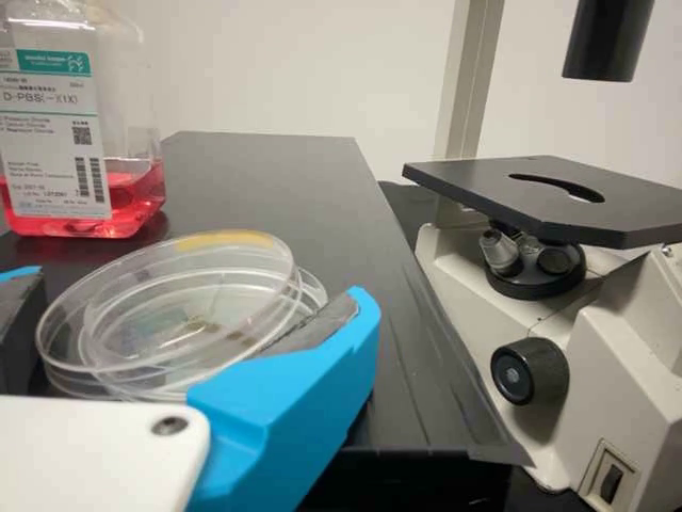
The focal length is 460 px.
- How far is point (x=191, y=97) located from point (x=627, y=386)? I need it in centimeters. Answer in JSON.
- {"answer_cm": 98.8}
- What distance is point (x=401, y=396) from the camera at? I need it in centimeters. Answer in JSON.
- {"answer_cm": 16.4}
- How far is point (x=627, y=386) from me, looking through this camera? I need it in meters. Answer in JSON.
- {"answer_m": 0.279}
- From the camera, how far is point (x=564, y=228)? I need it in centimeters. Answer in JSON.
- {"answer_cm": 28.0}
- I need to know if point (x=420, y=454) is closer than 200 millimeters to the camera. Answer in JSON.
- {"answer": true}
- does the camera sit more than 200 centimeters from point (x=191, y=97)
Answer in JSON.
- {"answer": false}
